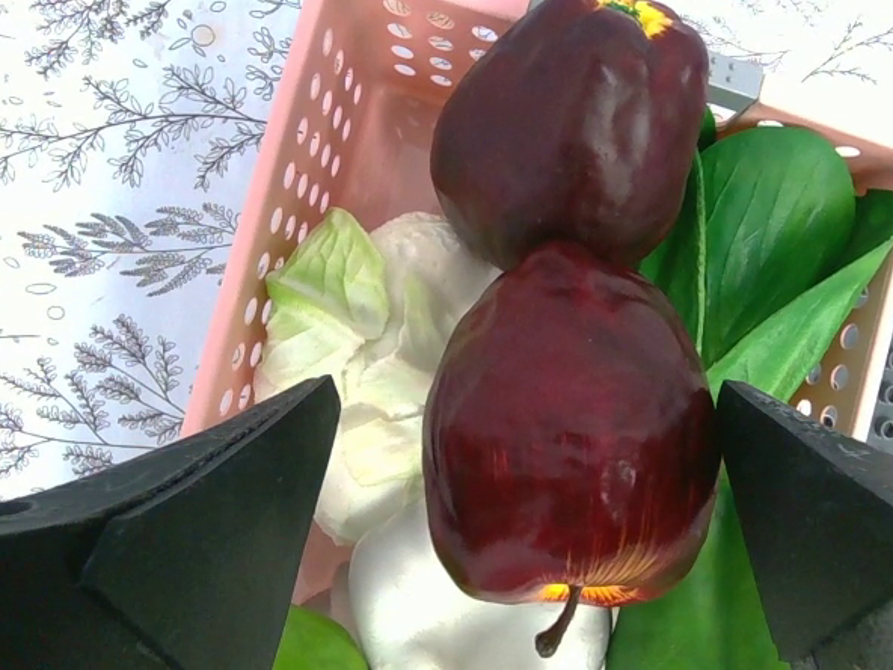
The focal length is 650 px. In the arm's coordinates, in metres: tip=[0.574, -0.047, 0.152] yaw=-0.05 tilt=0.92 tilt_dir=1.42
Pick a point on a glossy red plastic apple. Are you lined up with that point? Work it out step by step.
Glossy red plastic apple: at (572, 451)
Spot straight below the gripper: (524, 396)
Gap right in the picture: about 0.005 m
Gap up in the picture: about -0.008 m
Picture right, in the arm's axes = (cos(yaw), sin(yaw)) = (cos(-0.05), sin(-0.05)) = (0.999, -0.050)
Picture up, in the arm's axes = (-sin(yaw), cos(yaw)) = (0.050, 0.999)
Move = gap right * picture right + gap up * picture up = 0.005 * (0.999, -0.050) + (-0.008) * (0.050, 0.999) = (0.005, -0.008) m
New position = tip + move = (0.574, -0.047) + (0.005, -0.008) = (0.579, -0.055) m
Length of the move = sqrt(0.005^2 + (-0.008)^2) = 0.009 m
Lined up (within 0.02 m)? 0.009 < 0.02, so yes
